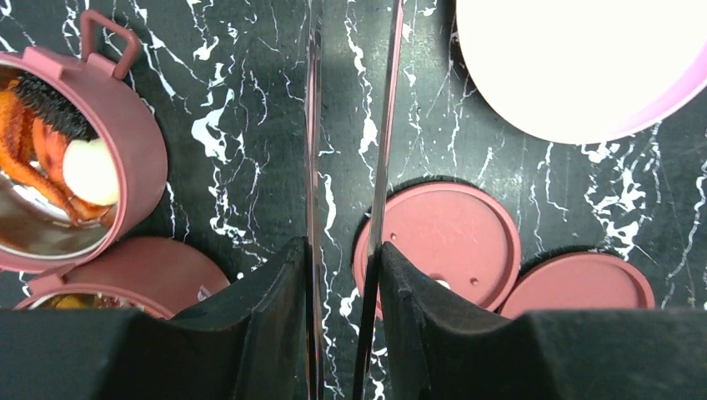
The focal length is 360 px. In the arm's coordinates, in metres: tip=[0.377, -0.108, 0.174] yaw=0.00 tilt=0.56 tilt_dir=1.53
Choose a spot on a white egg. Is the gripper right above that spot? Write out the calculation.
White egg: at (89, 167)
Where the gripper would land: (339, 166)
Error right in the image ≈ -0.166 m
Error up in the image ≈ 0.013 m
Image right, in the arm's axes = (cos(yaw), sin(yaw)) = (cos(0.00), sin(0.00)) = (1.000, 0.000)
Image up, in the arm's axes = (-sin(yaw), cos(yaw)) = (0.000, 1.000)
Move = error right * image right + error up * image up = -0.166 * (1.000, 0.000) + 0.013 * (0.000, 1.000) = (-0.166, 0.013) m
Goal = tip + move = (0.377, -0.108) + (-0.166, 0.013) = (0.211, -0.095) m
Distance to move = sqrt((-0.166)^2 + 0.013^2) = 0.167 m
Lined up (within 0.02 m)? 0.167 >= 0.02, so no
